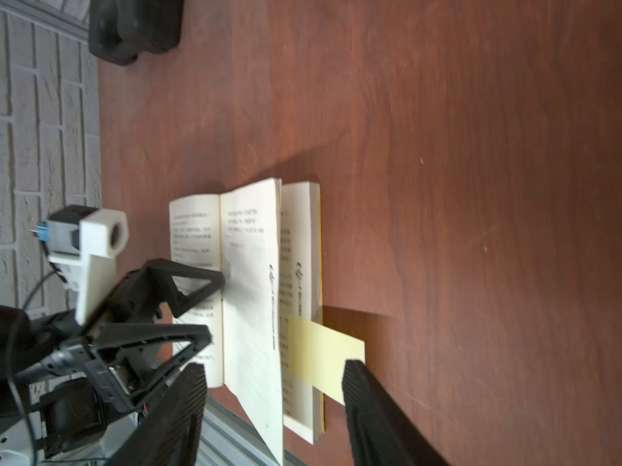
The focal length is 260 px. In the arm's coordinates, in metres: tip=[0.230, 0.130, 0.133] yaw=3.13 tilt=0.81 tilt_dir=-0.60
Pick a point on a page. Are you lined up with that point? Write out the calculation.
Page: at (250, 315)
Going straight down, the gripper lands at: (393, 297)
Offset right in the image ≈ -0.133 m
Offset up in the image ≈ -0.041 m
Image right, in the arm's axes = (cos(yaw), sin(yaw)) = (cos(3.13), sin(3.13)) = (-1.000, 0.012)
Image up, in the arm's axes = (-sin(yaw), cos(yaw)) = (-0.012, -1.000)
Move = offset right * image right + offset up * image up = -0.133 * (-1.000, 0.012) + (-0.041) * (-0.012, -1.000) = (0.133, 0.039) m
New position = tip + move = (0.230, 0.130) + (0.133, 0.039) = (0.363, 0.169) m
Distance to move = sqrt(0.133^2 + 0.039^2) = 0.139 m
Lined up (within 0.02 m)? 0.139 >= 0.02, so no
